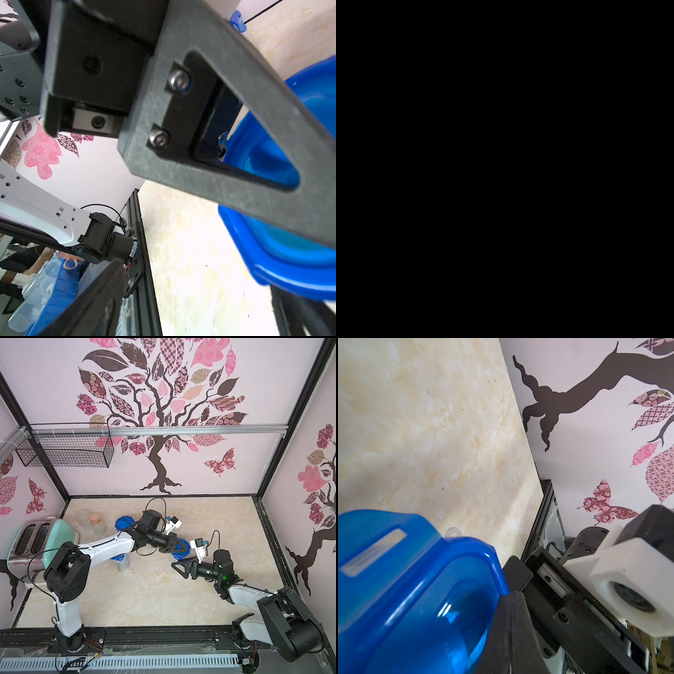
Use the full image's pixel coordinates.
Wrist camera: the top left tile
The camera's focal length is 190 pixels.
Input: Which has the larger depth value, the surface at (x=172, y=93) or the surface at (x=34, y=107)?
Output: the surface at (x=34, y=107)
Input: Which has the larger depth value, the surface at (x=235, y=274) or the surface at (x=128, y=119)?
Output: the surface at (x=235, y=274)
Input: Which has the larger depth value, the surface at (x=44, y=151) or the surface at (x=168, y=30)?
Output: the surface at (x=44, y=151)
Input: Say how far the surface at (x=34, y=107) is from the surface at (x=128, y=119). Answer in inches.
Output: about 4.9 inches
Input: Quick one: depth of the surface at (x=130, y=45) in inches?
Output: about 2.9 inches
